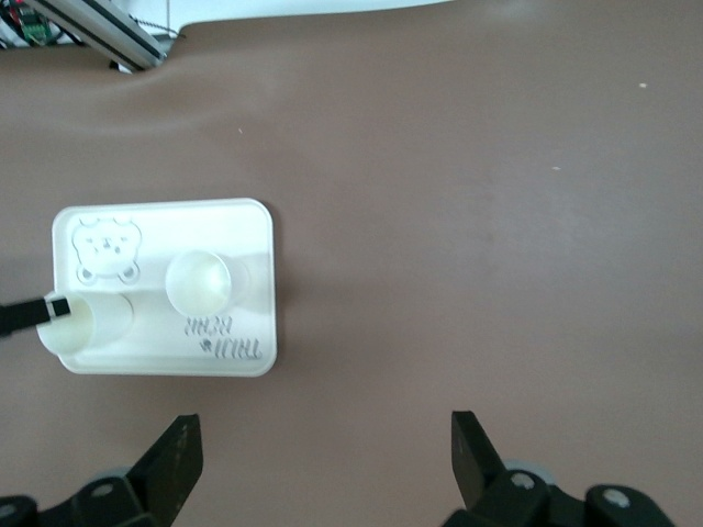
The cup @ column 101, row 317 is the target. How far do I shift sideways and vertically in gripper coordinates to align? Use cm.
Shift 29 cm to the left and 4 cm down.

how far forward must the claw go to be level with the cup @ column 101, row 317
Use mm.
338 mm in the pointing direction.

